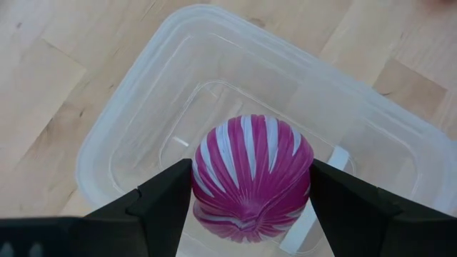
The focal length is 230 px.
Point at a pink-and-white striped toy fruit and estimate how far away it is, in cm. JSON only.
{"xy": [253, 160], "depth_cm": 8.9}
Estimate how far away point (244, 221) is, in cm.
8.9
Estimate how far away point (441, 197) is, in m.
0.11
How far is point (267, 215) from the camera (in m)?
0.09
